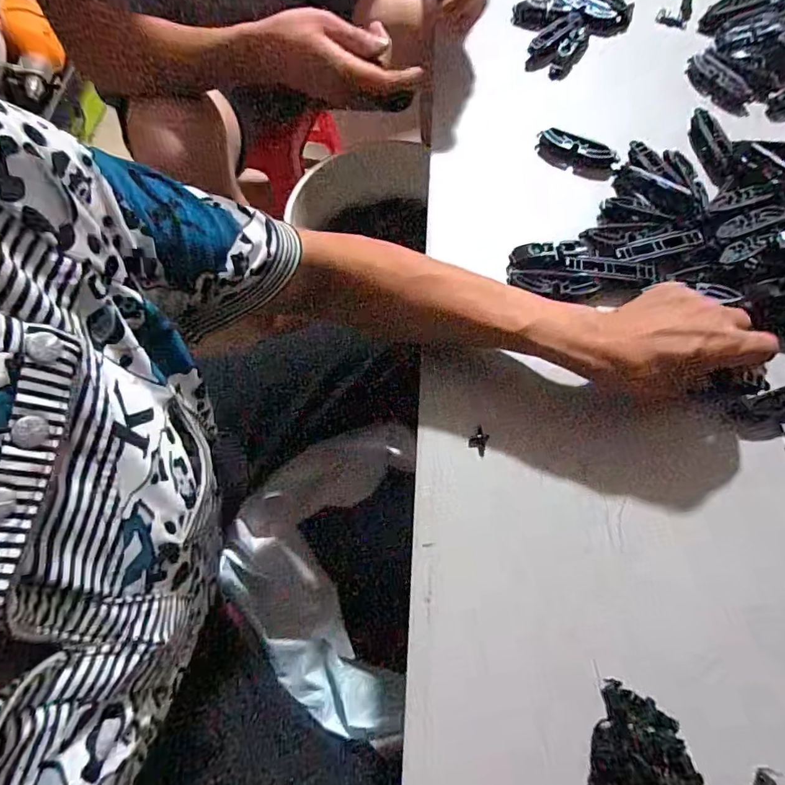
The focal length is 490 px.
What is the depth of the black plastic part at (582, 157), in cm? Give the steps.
Edge pixels: (537, 141), (616, 167)
Real size ~ 8.3 cm
Size in pixels = sqrt((616 - 537)**2 + (167 - 141)**2) = 83 px
Distance from the camera = focal length * real size / size in pixels = 490 * 8.3 / 83 = 49.0 cm
